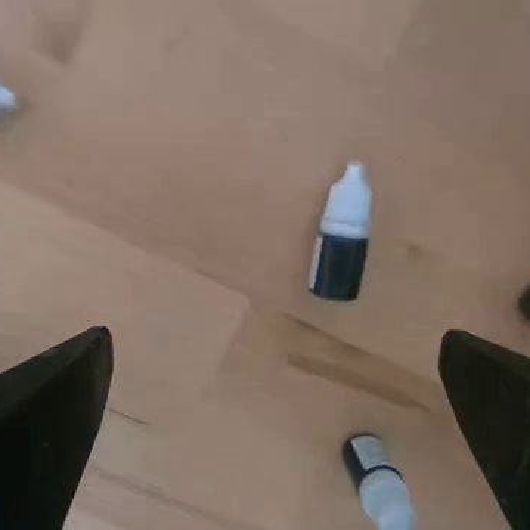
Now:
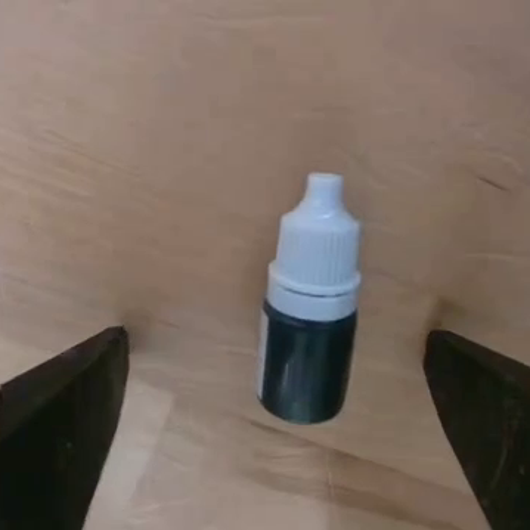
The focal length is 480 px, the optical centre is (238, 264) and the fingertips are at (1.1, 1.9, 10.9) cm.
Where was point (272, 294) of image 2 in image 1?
[323, 226]
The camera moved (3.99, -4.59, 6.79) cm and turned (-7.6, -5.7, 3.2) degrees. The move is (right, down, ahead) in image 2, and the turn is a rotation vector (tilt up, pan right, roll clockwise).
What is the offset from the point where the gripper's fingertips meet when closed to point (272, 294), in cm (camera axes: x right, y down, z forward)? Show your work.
Same point in image 1: (323, 226)
Lens distortion: small
Corrected for the turn = (323, 226) rotated by (7.6, 5.7, -3.2) degrees = (371, 153)
Parallax in y = 153 − 294 = -141 px
Pixels from centre = 153 − 264 = -111 px
Depth = (focal length × move down − pixels from centre × move ahead) / parallax = (480 × (-4.59) − (-111) × 6.79) / (-141) = (-2203.2 − (-753.69)) / (-141) = -1449.51 / (-141) = 10.3 cm
Right of the camera = (x − centre x) × depth / focal length = (272 − 238) × 10.3 / 480 = 0.7 cm
Down from the camera = (y − centre y) × depth / focal length = (294 − 264) × 10.3 / 480 = 0.6 cm
From the fingertips = (right, down, depth) − fingertips = (0.7, 0.6, 10.3) − (1.1, 1.9, 10.9) = (-0.4, -1.3, -0.6) cm
If I closed now, would that point be between the fingertips? maybe
